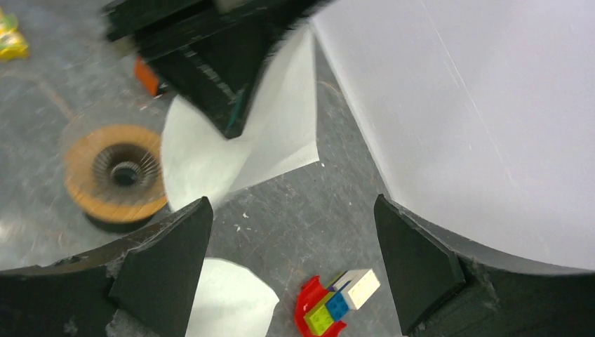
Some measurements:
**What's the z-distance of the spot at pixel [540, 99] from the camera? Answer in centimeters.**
It's roughly 47.1 cm from the lens.

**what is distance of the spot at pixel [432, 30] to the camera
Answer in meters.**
Estimated at 0.566 m.

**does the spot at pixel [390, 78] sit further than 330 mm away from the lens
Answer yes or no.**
Yes.

